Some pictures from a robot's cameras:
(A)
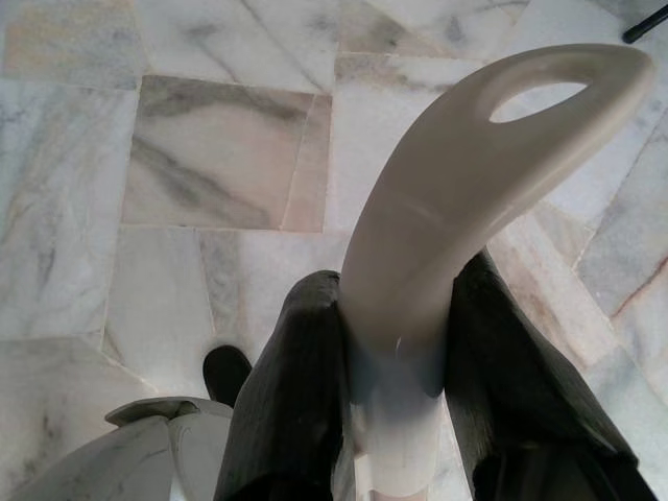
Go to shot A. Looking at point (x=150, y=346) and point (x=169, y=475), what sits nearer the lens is point (x=169, y=475).
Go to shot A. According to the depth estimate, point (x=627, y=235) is 76.9 cm from the camera.
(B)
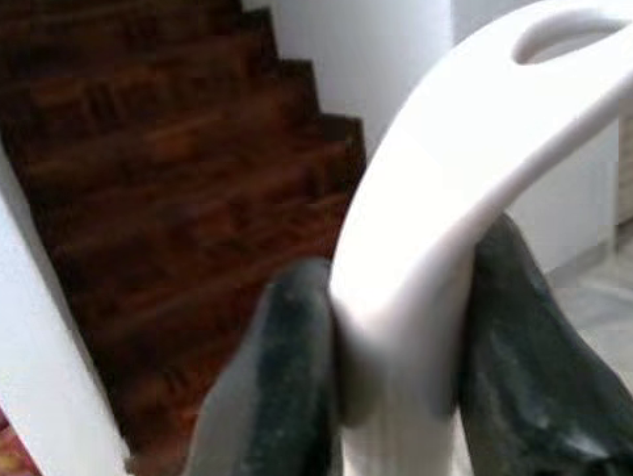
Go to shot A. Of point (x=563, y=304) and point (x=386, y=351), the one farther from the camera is point (x=563, y=304).
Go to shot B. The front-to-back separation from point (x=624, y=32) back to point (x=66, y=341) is 83.4 cm.
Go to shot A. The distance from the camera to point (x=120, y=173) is 68.8 cm.
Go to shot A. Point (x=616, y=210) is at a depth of 77.4 cm.
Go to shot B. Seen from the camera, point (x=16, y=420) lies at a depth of 89.2 cm.
